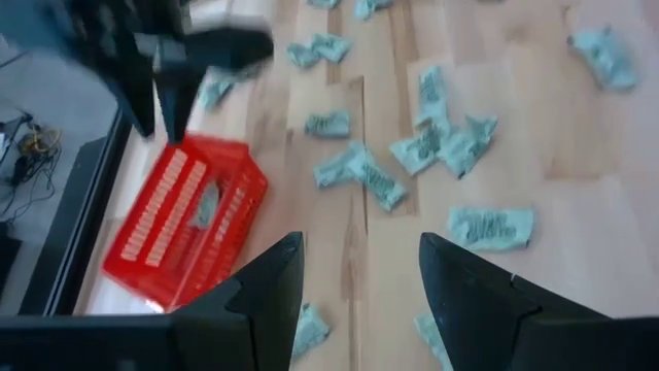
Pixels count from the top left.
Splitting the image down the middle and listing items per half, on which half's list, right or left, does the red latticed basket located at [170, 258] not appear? Right.
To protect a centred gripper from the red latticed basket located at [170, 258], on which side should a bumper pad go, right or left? Left.
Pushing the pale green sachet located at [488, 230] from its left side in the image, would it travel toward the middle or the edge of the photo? The edge.
